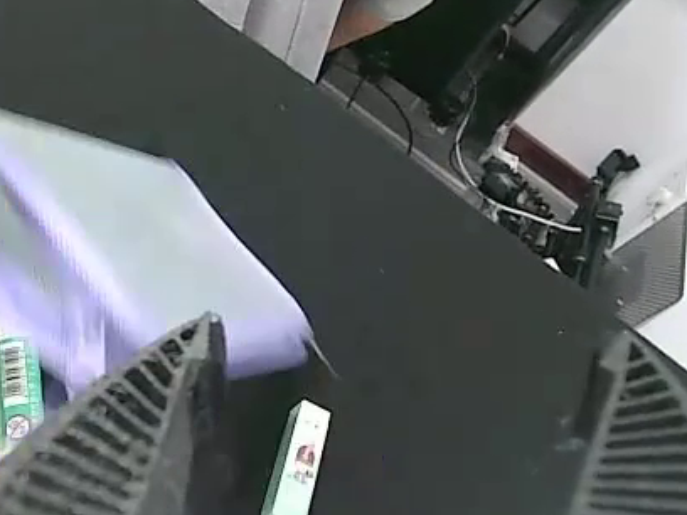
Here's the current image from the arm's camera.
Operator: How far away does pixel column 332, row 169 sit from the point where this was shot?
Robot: 46.1cm
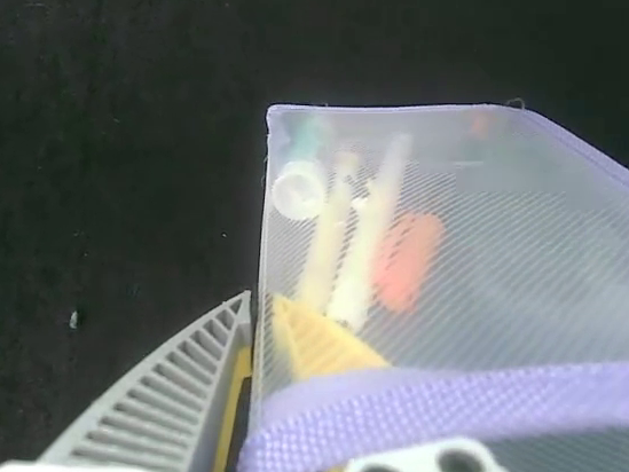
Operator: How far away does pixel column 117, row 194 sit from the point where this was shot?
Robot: 25.7cm
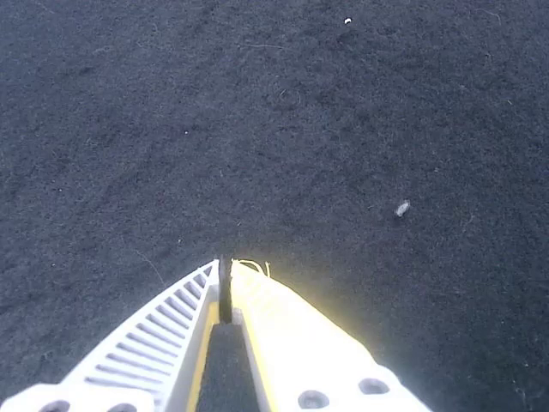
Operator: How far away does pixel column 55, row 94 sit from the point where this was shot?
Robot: 19.1cm
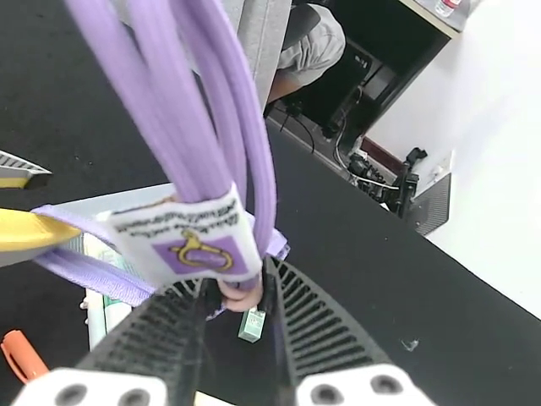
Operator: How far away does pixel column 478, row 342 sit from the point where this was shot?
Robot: 44.6cm
